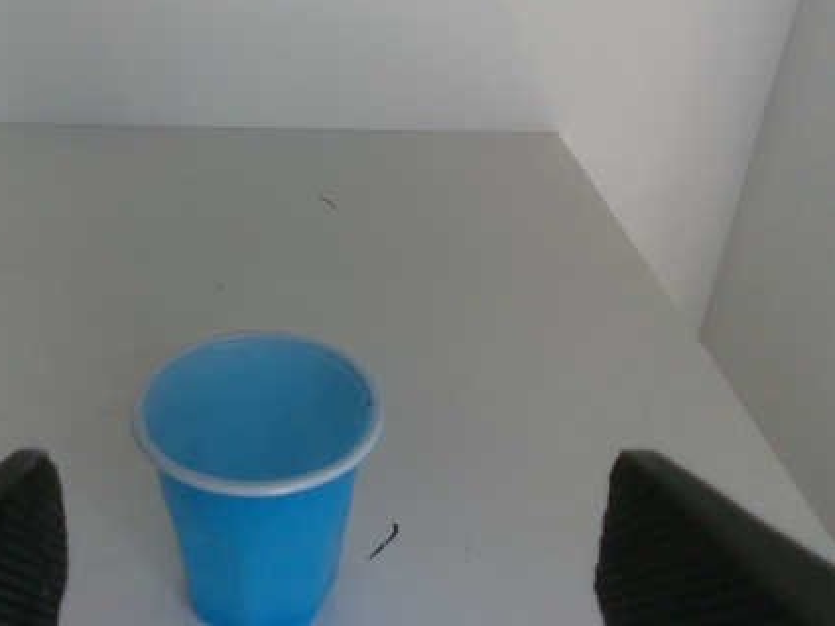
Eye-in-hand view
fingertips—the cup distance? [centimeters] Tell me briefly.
The gap between the jaw tips and the cup is about 17.6 cm.
